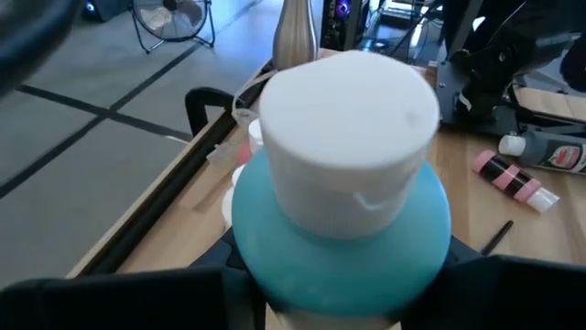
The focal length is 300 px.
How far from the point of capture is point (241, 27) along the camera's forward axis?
8.940 feet

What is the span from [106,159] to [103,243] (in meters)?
1.491

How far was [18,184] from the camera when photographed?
145.1 centimetres

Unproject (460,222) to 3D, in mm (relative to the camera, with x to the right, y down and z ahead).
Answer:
(205, 67, 365)

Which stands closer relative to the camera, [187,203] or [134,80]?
[187,203]

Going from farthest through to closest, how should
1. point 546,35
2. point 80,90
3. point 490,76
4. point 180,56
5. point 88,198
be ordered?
point 180,56
point 80,90
point 88,198
point 490,76
point 546,35

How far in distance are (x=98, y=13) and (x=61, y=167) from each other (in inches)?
78.57

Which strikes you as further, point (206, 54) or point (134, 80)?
point (206, 54)

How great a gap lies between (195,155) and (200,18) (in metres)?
2.375

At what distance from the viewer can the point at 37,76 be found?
6.969 feet

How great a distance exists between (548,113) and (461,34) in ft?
3.961

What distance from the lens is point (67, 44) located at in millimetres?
2477

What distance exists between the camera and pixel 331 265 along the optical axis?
0.065m

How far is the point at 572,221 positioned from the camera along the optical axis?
36.7 cm

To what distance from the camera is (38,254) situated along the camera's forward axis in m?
1.201

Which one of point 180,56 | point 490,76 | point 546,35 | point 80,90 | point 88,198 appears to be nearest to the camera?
point 546,35

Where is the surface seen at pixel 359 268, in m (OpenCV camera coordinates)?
(0.014, 0.022, 0.064)

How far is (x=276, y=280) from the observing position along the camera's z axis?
68mm

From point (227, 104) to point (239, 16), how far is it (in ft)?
9.221

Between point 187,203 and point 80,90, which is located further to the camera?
point 80,90

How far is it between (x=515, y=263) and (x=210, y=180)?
1.286ft

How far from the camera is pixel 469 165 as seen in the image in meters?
0.431

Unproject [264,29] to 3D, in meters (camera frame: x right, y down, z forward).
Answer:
(-0.283, -1.266, 2.712)
